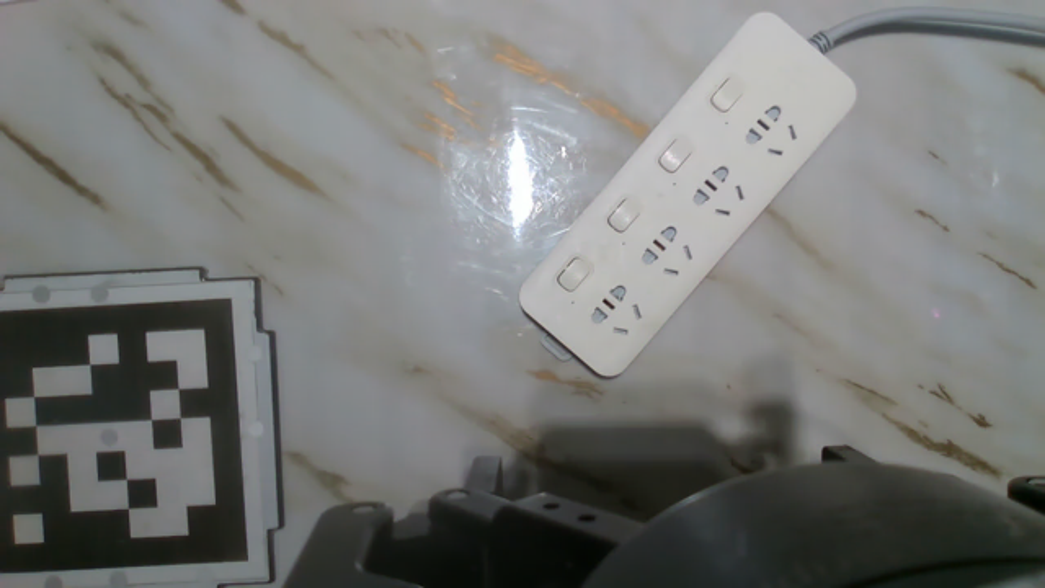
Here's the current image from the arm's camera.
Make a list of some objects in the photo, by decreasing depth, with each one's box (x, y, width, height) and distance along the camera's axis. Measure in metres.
- black and white marker board: [0, 270, 279, 318]; 0.426 m
- white power strip: [521, 13, 335, 364]; 0.396 m

